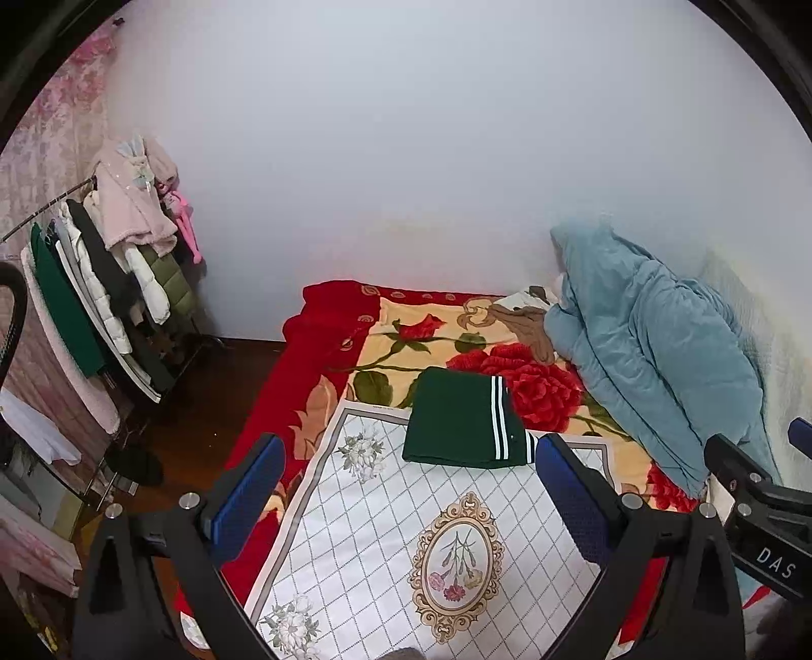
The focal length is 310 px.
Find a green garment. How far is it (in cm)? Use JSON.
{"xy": [465, 424], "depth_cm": 78.6}
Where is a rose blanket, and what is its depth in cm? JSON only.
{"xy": [406, 335], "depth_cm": 111.1}
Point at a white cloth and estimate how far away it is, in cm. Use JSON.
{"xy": [406, 549], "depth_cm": 57.2}
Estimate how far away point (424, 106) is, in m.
0.86
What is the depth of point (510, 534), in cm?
59.5
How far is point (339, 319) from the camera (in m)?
1.17
